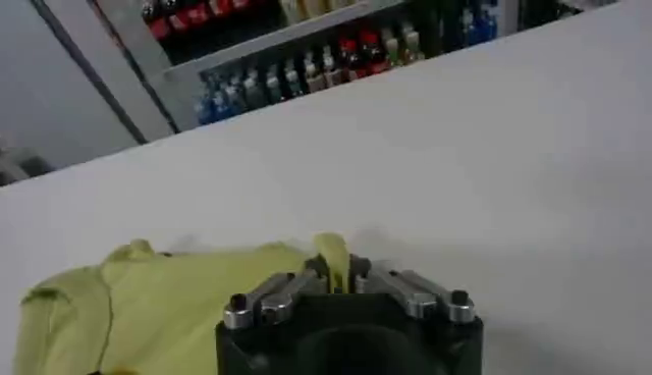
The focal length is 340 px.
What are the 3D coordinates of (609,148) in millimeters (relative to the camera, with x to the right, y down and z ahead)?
(207, -34, 247)

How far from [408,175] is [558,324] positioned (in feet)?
0.507

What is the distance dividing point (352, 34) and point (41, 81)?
1.692 metres

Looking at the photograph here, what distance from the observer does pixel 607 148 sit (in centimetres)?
24.7

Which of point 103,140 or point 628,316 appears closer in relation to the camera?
point 628,316

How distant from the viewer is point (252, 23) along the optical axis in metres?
1.103

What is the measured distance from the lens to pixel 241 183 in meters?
0.362

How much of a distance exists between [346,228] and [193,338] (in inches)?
5.37

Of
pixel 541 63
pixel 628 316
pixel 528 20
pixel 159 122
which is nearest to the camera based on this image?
pixel 628 316

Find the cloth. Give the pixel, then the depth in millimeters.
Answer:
[153,305], 268 millimeters

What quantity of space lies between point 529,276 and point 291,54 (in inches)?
51.24

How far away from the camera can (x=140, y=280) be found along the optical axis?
0.957 feet

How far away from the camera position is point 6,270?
14.87 inches

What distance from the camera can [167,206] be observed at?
1.227 feet

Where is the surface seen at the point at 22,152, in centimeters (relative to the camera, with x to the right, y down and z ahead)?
(-185.9, -25.2, 202.0)

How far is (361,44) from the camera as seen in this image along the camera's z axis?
114.0 cm

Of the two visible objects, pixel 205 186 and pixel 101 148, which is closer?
pixel 205 186

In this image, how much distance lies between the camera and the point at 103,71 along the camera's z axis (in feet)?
5.656
